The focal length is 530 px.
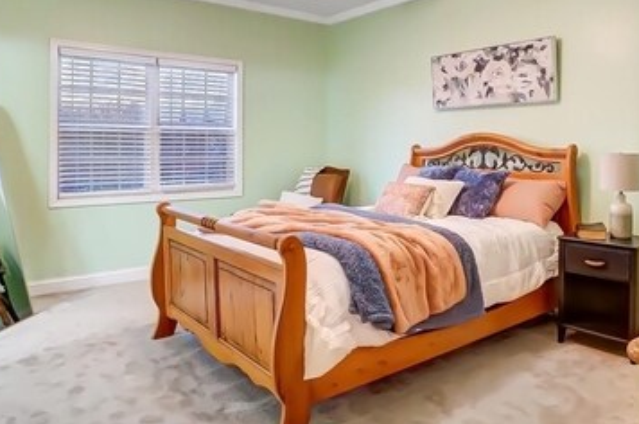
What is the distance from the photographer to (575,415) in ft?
7.76

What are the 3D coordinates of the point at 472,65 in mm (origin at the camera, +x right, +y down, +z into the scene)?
(1274, -1210, 4160)

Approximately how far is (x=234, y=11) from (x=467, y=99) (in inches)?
101

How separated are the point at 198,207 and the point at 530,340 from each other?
3.32 metres

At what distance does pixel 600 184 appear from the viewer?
123 inches

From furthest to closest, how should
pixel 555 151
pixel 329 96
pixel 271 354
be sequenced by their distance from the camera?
pixel 329 96
pixel 555 151
pixel 271 354

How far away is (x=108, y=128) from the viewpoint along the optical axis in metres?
4.90

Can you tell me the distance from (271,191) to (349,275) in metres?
3.46

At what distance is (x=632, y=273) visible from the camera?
9.29 ft

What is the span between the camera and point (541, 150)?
370 cm

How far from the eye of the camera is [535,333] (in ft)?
11.2

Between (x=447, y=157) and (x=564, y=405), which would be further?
(x=447, y=157)

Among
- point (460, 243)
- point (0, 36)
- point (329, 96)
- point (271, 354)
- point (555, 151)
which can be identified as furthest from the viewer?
point (329, 96)

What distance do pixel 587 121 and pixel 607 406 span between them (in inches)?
75.9

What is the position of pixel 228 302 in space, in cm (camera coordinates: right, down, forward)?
(-42, 43, 281)

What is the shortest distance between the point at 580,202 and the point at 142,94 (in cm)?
384

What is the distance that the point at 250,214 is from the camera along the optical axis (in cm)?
333

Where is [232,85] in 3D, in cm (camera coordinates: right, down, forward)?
(-85, -129, 544)

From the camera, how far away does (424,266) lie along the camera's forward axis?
8.66ft

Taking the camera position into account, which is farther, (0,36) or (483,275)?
(0,36)

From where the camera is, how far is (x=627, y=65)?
3.16 m

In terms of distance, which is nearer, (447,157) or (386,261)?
(386,261)

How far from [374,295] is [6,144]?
3.50 meters
